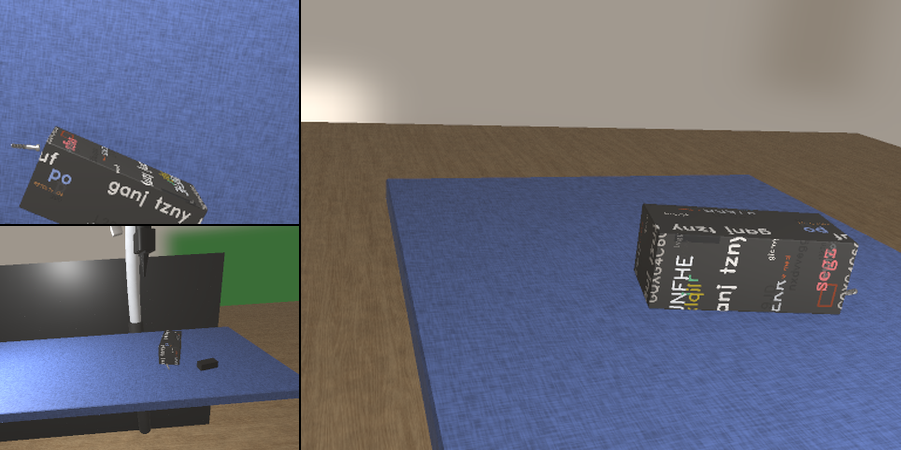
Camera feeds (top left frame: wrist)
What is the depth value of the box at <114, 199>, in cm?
Looks like 35.5 cm.

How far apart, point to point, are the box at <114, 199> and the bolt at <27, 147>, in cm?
About 11.5 cm apart.

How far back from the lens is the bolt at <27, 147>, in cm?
Depth: 39.6 cm.

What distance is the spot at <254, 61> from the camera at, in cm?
The spot at <254, 61> sits about 41.4 cm away.

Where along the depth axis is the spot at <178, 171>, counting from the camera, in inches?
Approximately 16.8 in.

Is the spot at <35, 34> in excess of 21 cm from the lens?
yes

